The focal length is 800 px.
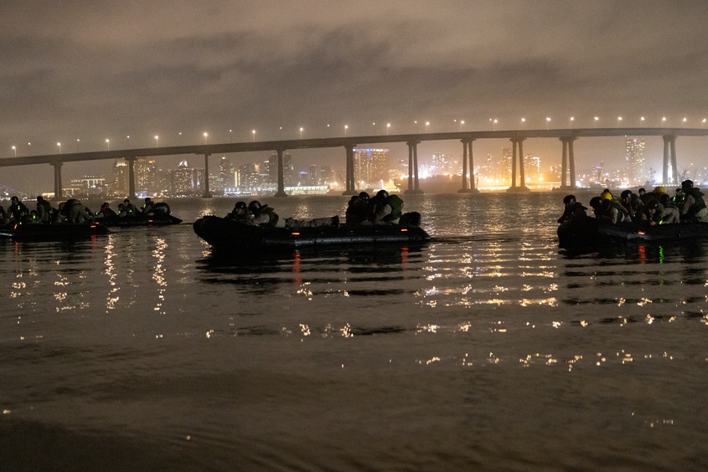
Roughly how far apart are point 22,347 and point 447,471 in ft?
18.0

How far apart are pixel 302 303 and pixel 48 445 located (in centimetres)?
646

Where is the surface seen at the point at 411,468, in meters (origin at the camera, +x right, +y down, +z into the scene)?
(0.33, 1.34, 4.59)

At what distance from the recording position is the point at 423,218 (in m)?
50.9

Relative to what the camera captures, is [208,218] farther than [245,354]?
Yes

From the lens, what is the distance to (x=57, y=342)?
8.56 m

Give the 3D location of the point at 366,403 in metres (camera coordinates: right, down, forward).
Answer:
(0.09, 1.25, 5.93)

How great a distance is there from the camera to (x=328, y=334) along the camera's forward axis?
8793mm

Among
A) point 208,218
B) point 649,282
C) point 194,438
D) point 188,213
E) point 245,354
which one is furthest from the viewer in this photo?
point 188,213

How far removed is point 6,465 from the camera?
4.72 metres

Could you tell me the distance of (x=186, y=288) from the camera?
13.5 meters

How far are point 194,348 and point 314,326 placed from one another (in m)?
1.68

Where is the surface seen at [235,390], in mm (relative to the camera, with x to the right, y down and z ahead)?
(-955, 1241, 6376)

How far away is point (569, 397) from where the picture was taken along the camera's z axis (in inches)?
236

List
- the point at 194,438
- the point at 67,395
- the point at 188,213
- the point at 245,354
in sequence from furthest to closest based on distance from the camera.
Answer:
the point at 188,213
the point at 245,354
the point at 67,395
the point at 194,438

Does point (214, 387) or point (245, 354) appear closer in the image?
point (214, 387)

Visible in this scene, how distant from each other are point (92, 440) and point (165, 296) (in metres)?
7.38

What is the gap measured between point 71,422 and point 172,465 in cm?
126

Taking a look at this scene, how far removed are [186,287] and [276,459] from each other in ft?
30.3

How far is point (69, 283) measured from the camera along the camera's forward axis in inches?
576

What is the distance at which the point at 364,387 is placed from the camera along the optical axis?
21.0ft

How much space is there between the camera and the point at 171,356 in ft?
25.4

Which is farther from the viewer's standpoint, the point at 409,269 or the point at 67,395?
the point at 409,269
